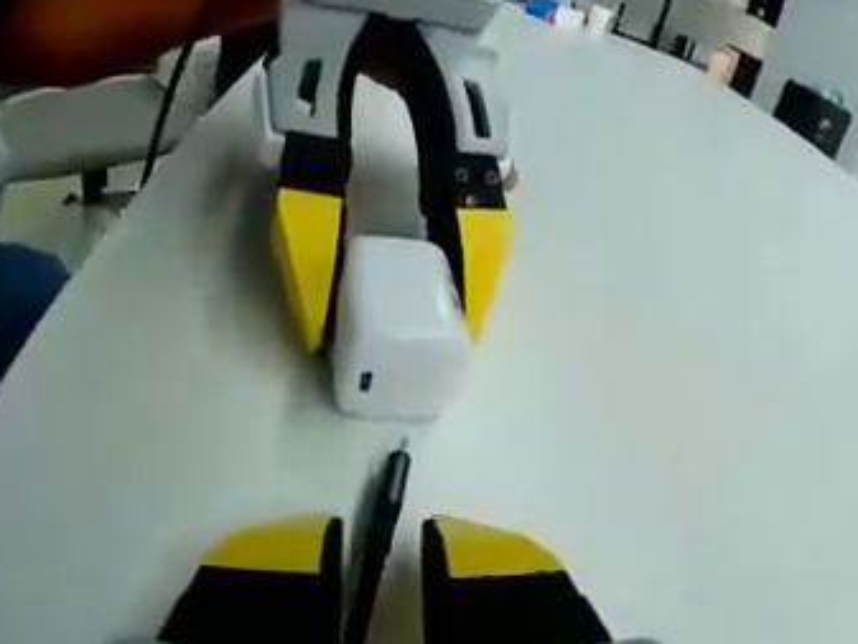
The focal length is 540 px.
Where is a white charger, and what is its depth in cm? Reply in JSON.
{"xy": [398, 355], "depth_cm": 15.1}
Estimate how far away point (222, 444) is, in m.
0.14
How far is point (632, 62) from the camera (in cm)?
102.4
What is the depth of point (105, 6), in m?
0.25
